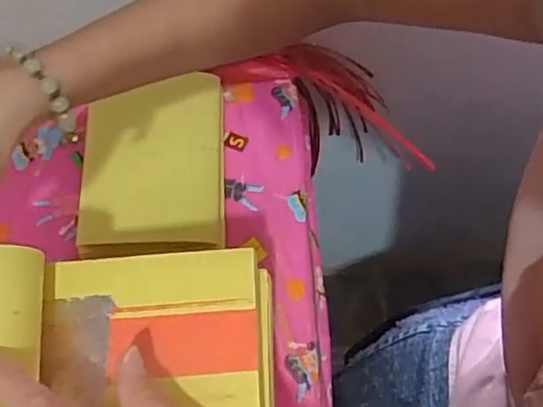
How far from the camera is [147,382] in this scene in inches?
11.89

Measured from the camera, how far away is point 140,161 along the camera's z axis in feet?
1.731

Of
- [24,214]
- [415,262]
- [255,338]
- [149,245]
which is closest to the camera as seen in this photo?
[255,338]

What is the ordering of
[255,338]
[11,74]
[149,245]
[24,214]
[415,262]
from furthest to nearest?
[415,262]
[24,214]
[149,245]
[255,338]
[11,74]

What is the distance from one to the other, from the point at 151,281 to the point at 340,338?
1010mm

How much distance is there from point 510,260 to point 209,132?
269 millimetres

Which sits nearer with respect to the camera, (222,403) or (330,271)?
(222,403)

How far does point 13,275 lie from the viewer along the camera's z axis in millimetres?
321

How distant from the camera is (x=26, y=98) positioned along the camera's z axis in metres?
0.298

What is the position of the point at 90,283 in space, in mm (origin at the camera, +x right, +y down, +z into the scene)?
(-102, 45, 354)

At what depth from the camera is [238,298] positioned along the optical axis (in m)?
0.342

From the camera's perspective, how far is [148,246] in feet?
1.612

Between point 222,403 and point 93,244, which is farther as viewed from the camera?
point 93,244

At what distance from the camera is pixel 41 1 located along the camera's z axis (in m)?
0.575

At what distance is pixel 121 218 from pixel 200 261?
0.172 metres

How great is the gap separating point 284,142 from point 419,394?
26.5 centimetres

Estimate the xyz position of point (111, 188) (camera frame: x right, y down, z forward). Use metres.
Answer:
(-0.132, -0.013, 0.515)

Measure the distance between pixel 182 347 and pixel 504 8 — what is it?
263mm

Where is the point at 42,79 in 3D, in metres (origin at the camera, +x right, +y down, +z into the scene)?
(-0.110, -0.059, 0.299)

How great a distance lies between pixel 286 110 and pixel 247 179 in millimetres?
79

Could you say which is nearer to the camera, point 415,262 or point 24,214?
point 24,214

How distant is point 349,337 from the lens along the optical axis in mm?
1312

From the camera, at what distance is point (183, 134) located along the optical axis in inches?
21.16
